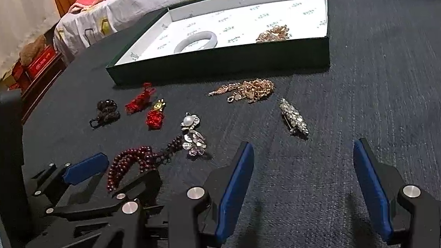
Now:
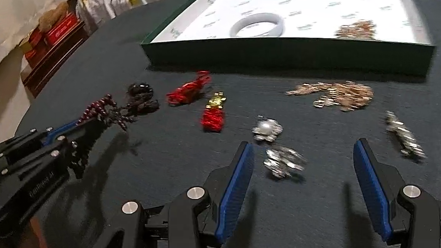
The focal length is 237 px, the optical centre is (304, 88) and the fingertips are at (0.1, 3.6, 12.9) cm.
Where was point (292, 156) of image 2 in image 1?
[199, 138]
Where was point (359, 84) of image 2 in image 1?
[264, 79]
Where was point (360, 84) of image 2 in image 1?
[265, 79]
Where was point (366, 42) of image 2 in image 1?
[270, 43]
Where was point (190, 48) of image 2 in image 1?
[143, 67]
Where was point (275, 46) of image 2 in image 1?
[204, 56]
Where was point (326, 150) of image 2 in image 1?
[232, 135]
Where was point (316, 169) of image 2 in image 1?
[223, 150]
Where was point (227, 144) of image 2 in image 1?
[165, 137]
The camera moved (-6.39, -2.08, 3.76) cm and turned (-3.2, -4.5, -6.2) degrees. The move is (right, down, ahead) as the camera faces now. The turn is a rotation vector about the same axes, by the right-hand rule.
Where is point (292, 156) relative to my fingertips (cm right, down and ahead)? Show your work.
In image 1: (199, 138)
Lens distortion: too large to triangulate
Estimated depth: about 14.7 cm
Right of the camera: about -0.7 cm
Down from the camera: about 4.4 cm
Offset = (right, down, depth) - fingertips = (-0.7, 4.4, 14.7) - (0.1, 3.6, 12.9) = (-0.8, 0.8, 1.8) cm
If I closed now, would that point be between the fingertips? no
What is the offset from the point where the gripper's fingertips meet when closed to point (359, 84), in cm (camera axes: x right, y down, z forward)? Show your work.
In image 1: (264, 79)
Lens distortion: small
Without the rotation = (264, 79) rotated by (3.2, 4.5, 6.2) degrees = (285, 63)
Disparity in x = 285 - 359 = -74 px
Pixels from centre = 285 - 304 = -19 px
Depth = (focal length * move right - pixels from centre * move ahead) / disparity = (237 * (-6.39) - (-19) * 3.76) / (-74) = (-1514.43 - (-71.44)) / (-74) = -1442.99 / (-74) = 19.5 cm
Right of the camera = (x - centre x) * depth / focal length = (359 - 304) * 19.5 / 237 = 4.5 cm
Down from the camera = (y - centre y) * depth / focal length = (84 - 88) * 19.5 / 237 = -0.3 cm
Offset = (right, down, depth) - fingertips = (4.5, -0.3, 19.5) - (0.1, 3.6, 12.9) = (4.4, -3.9, 6.6) cm
If I closed now, would that point be between the fingertips? no
